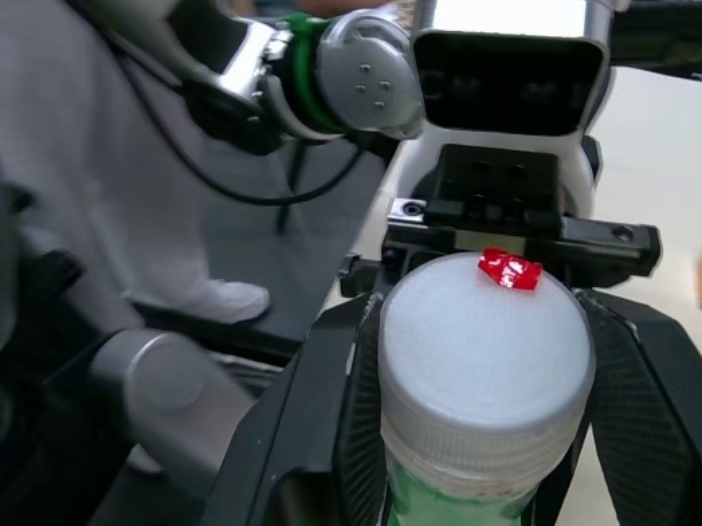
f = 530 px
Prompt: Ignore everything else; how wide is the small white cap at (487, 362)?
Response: 3.4 centimeters, roughly.

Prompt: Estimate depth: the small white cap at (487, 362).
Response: The camera is 8.4 centimeters from the small white cap at (487, 362).

